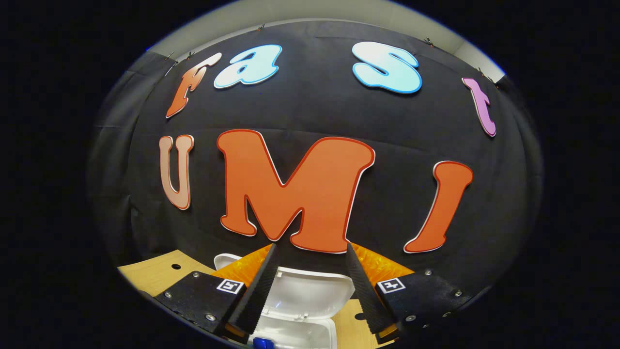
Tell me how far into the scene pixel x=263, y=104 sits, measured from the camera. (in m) The depth is 0.297 m.
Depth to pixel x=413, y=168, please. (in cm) It's 26.7 cm away.
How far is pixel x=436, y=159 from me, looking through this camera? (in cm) I'd say 25.3 cm.
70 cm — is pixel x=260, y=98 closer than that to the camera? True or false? true
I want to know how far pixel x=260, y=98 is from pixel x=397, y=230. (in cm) That's roughly 46.4 cm.
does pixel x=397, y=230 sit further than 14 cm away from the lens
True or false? true
